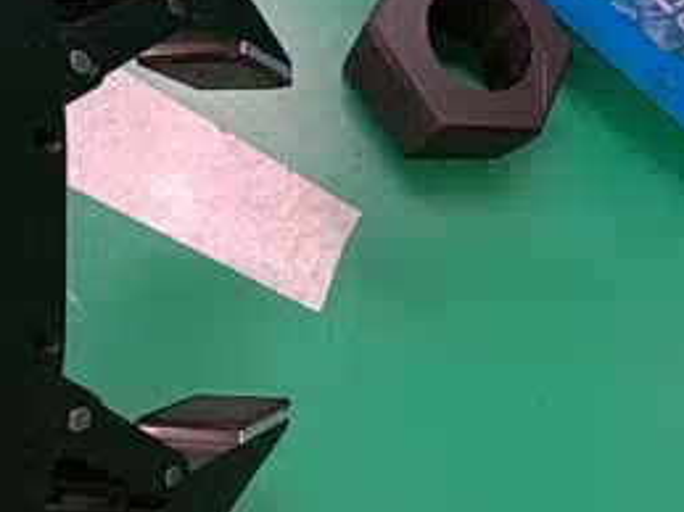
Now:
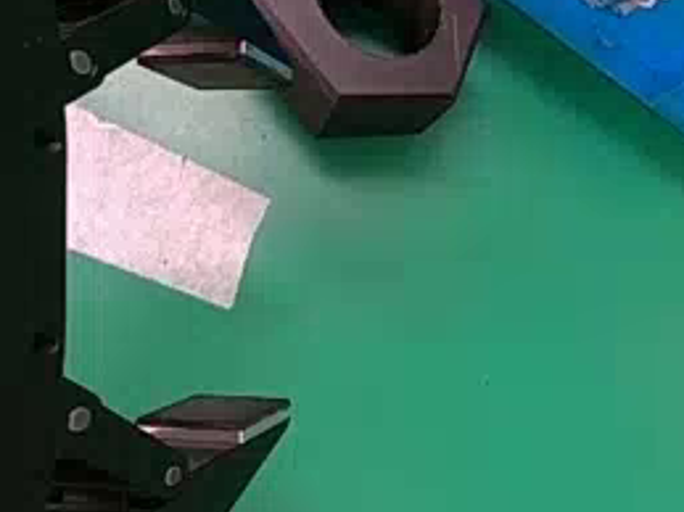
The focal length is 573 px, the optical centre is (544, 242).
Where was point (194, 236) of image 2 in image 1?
[293, 242]
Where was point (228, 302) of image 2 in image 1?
[318, 306]
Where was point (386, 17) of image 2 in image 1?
[474, 48]
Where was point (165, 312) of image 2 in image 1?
[263, 311]
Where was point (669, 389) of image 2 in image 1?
out of view
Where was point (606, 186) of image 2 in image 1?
[659, 218]
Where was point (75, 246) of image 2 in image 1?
[193, 245]
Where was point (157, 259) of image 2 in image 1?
[260, 262]
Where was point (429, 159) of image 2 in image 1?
[502, 183]
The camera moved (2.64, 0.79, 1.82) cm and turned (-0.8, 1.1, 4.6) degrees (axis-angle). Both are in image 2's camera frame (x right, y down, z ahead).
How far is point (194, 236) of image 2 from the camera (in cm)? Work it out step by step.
Match in image 1: (293, 242)
Lens distortion: small
With the camera's turn undone = (293, 242) rotated by (0.8, -1.1, -4.6) degrees = (280, 255)
Disparity in x = 280 - 194 = 86 px
Pixels from centre = 280 - 544 = -264 px
Depth = (focal length * move right - pixels from centre * move ahead) / disparity = (573 * 2.64 - (-264) * 1.82) / 86 = (1512.72 - (-480.48)) / 86 = 1993.2 / 86 = 23.2 cm
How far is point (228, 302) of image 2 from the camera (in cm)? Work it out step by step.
Match in image 1: (318, 306)
Lens distortion: small
With the camera's turn undone = (318, 306) rotated by (0.8, -1.1, -4.6) degrees = (311, 317)
Disparity in x = 311 - 228 = 83 px
Pixels from centre = 311 - 544 = -233 px
Depth = (focal length * move right - pixels from centre * move ahead) / disparity = (573 * 2.64 - (-233) * 1.82) / 83 = (1512.72 - (-424.06)) / 83 = 1936.78 / 83 = 23.3 cm
